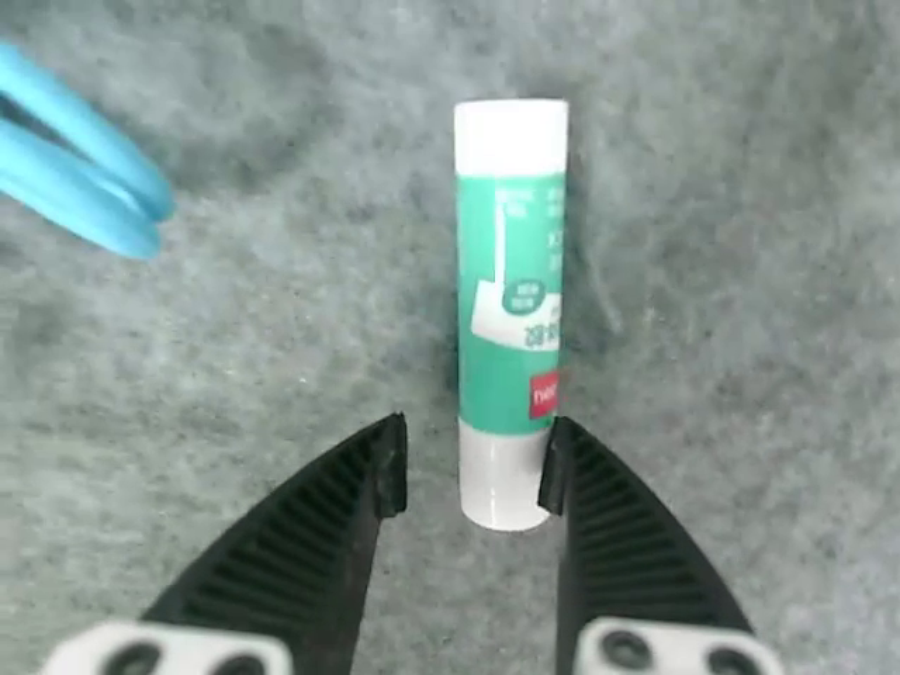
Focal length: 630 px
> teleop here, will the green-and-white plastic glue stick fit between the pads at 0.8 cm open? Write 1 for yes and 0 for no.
0
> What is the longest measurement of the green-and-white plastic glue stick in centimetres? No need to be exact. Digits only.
9
